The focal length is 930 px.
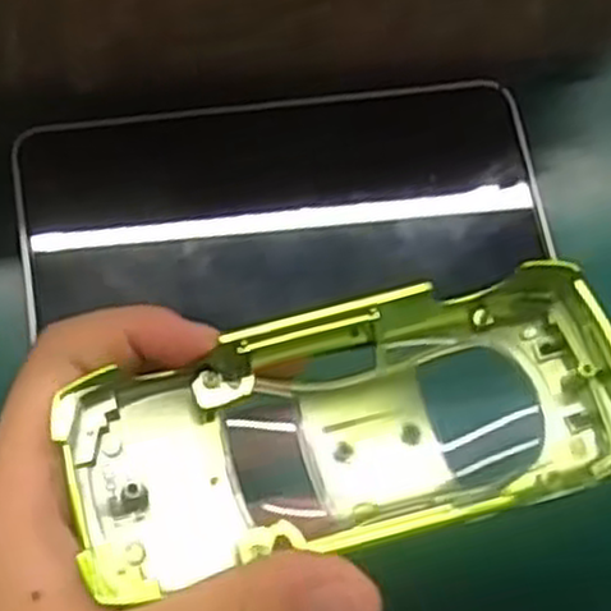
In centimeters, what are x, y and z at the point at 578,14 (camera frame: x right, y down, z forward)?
(8.4, -8.9, 28.9)

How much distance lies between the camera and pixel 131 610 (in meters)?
0.190

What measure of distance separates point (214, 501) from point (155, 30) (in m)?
0.122

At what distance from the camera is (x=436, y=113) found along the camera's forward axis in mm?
466

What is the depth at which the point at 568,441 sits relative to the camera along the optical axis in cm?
24.0

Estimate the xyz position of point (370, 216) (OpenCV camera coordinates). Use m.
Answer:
(0.020, -0.028, 0.299)

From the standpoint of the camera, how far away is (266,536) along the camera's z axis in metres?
0.214

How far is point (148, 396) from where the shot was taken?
22.6 cm

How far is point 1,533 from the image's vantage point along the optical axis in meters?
0.203

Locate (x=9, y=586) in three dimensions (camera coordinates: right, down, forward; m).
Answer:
(-0.063, 0.059, 0.197)

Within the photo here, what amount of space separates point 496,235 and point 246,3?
11.4 cm

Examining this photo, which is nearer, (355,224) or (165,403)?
(165,403)

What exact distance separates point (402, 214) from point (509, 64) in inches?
2.47

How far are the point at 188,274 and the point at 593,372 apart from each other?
0.121 metres

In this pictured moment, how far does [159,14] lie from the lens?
0.774ft

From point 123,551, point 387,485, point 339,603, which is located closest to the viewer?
point 339,603

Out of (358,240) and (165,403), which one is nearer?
(165,403)

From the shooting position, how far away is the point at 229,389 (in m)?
0.226

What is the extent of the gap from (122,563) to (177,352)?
0.162 feet

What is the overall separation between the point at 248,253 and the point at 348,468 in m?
0.081

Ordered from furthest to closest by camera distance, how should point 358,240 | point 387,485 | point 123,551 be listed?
point 358,240, point 387,485, point 123,551

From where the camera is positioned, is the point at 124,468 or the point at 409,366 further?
the point at 409,366

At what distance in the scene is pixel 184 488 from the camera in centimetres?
22.2
